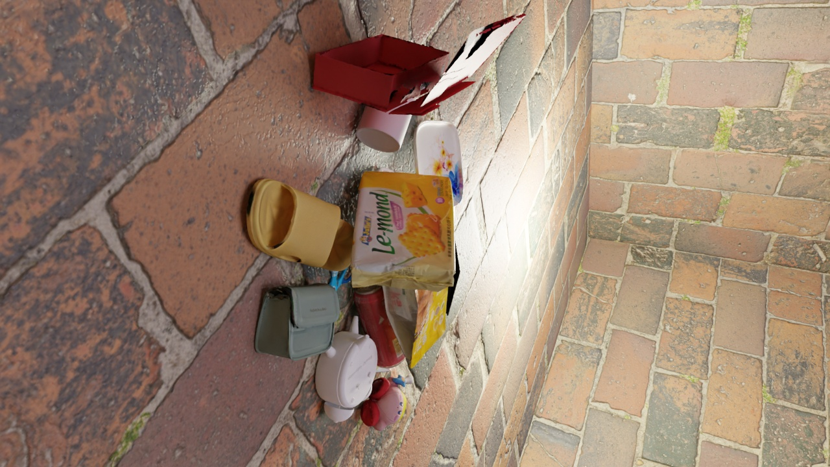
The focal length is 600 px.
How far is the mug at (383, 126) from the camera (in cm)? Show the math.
Edge pixels: (357, 124), (405, 136)
Actual size: about 8.4 cm
Apparent size = sqrt((405 - 357)^2 + (136 - 124)^2) = 49 px
Depth = focal length * actual size / apparent size = 600 * 8.4 / 49 = 102.9 cm
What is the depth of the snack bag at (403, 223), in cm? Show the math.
Edge pixels: (402, 172), (402, 288)
Actual size: about 18.8 cm
Apparent size = 288 - 172 = 116 px
Depth = focal length * actual size / apparent size = 600 * 18.8 / 116 = 97.2 cm
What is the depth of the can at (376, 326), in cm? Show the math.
Edge pixels: (365, 287), (391, 367)
Actual size: about 15.4 cm
Apparent size = sqrt((391 - 365)^2 + (367 - 287)^2) = 84 px
Depth = focal length * actual size / apparent size = 600 * 15.4 / 84 = 110.0 cm
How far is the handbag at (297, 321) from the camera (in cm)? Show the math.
Edge pixels: (258, 315), (339, 315)
Actual size: about 11.9 cm
Apparent size = 339 - 258 = 81 px
Depth = focal length * actual size / apparent size = 600 * 11.9 / 81 = 88.1 cm
